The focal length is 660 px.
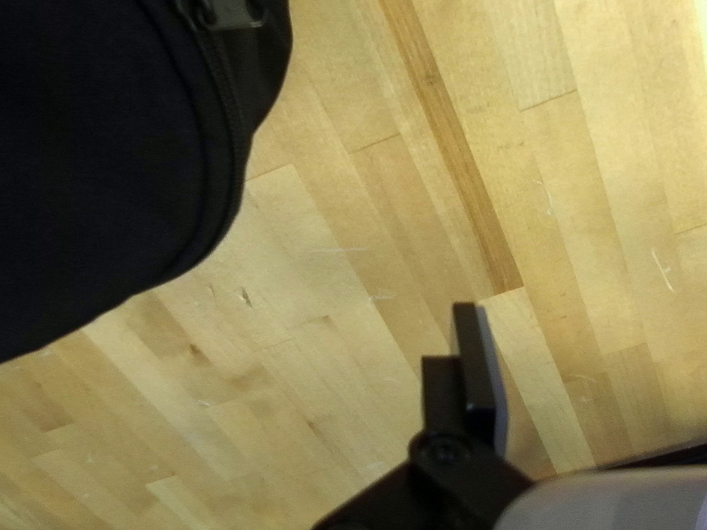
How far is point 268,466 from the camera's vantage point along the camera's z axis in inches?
18.65

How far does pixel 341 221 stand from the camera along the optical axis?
0.352 metres

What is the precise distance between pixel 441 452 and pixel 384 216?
0.831 feet

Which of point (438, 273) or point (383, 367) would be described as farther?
point (383, 367)

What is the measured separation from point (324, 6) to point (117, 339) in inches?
9.39

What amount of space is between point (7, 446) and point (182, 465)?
121mm

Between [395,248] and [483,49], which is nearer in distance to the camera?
[483,49]

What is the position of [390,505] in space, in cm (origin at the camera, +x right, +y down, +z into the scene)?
(0.6, 3.7, 9.8)

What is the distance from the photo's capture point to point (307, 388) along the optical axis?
42.6 centimetres

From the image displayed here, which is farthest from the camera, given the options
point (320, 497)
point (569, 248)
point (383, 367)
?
point (320, 497)

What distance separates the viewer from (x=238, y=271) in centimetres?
37.4

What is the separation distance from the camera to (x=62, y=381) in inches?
16.97

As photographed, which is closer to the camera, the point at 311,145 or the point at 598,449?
the point at 311,145

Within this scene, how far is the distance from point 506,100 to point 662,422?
265 mm

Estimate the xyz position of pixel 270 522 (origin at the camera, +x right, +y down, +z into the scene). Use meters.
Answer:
(-0.066, 0.205, 0.515)

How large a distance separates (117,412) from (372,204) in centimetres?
23.7

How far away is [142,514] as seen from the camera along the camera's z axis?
514 mm

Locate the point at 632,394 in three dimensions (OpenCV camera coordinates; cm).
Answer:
(18.5, 8.6, 41.7)

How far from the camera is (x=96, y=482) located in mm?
492

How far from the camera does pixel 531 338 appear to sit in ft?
1.289

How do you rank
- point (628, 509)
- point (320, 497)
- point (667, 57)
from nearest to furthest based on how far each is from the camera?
1. point (628, 509)
2. point (667, 57)
3. point (320, 497)

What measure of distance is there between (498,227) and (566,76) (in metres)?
0.086

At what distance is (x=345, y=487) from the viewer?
1.592 feet
